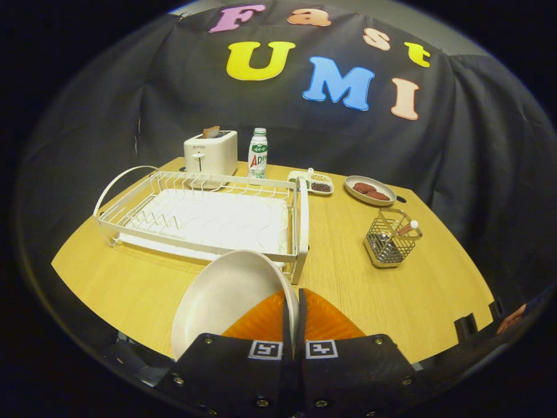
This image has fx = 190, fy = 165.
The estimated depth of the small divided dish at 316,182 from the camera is 0.629 m.
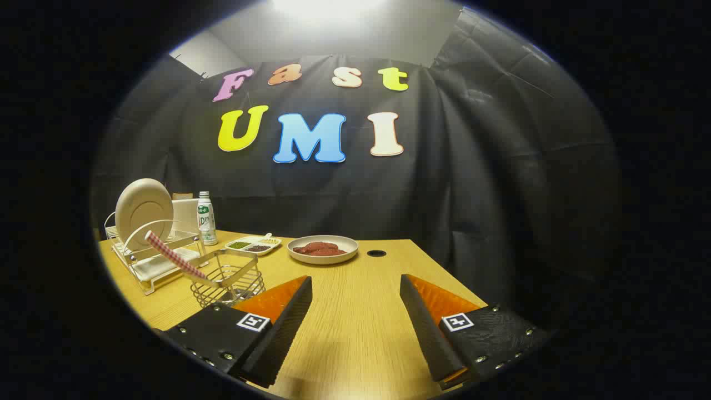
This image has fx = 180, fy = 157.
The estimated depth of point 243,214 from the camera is 0.732 m.
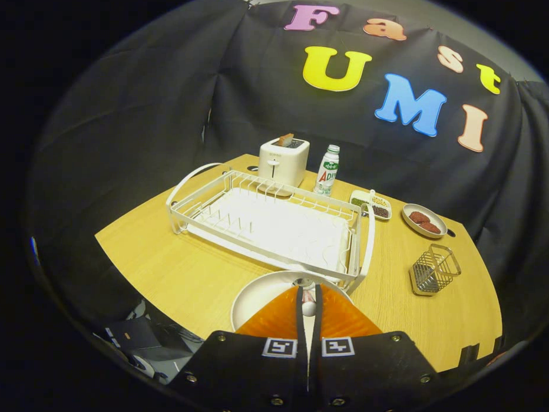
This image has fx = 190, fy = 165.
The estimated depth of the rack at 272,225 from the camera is 0.452 m.
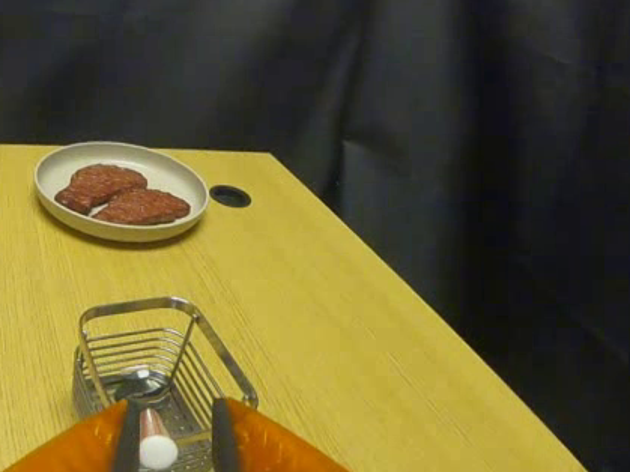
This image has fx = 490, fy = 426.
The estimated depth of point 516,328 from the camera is 0.871 m.
